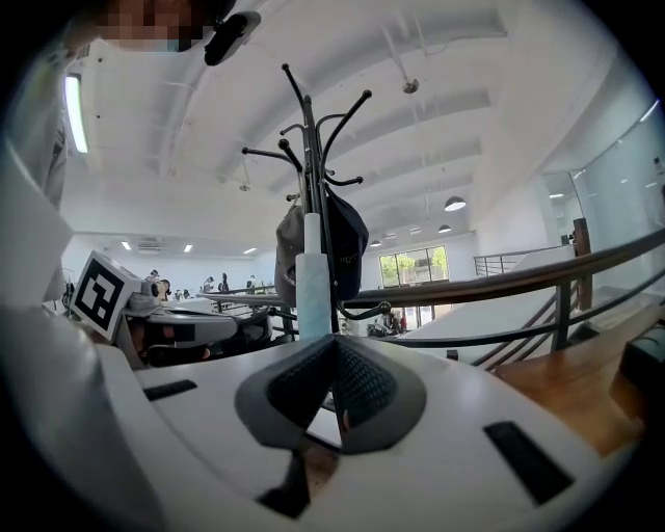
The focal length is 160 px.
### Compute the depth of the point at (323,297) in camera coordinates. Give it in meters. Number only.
0.279

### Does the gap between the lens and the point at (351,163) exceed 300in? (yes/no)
no

